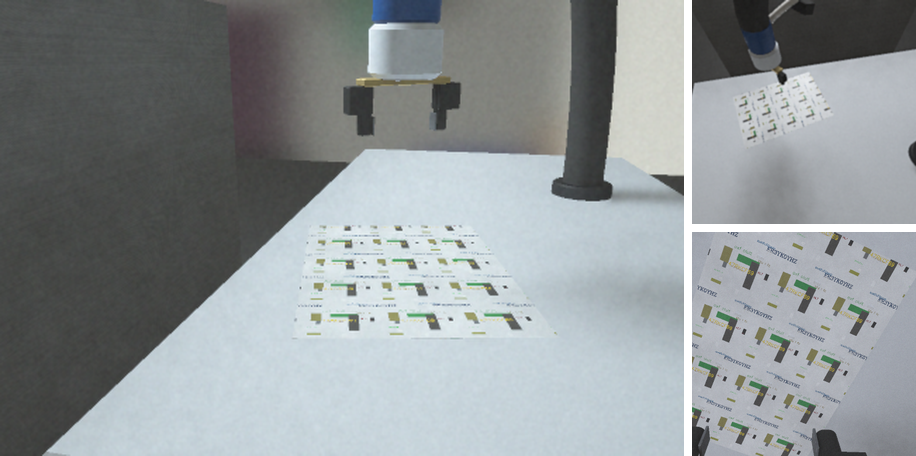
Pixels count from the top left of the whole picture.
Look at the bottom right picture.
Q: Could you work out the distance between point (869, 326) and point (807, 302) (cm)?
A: ~8 cm
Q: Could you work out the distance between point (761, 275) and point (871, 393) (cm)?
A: ~20 cm
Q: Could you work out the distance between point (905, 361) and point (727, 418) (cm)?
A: ~23 cm
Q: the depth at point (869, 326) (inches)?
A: ~12 in
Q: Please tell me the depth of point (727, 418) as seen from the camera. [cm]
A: ~31 cm
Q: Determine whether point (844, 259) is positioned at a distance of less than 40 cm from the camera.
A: yes
